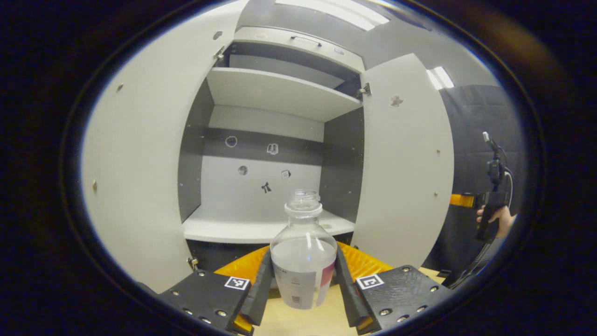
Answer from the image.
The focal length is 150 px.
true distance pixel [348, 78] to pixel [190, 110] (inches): 23.3
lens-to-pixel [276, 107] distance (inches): 21.6
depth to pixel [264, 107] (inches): 21.7
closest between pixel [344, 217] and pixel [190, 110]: pixel [190, 110]
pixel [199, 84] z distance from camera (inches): 9.0
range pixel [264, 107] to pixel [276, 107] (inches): 2.0
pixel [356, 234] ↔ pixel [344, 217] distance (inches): 3.8
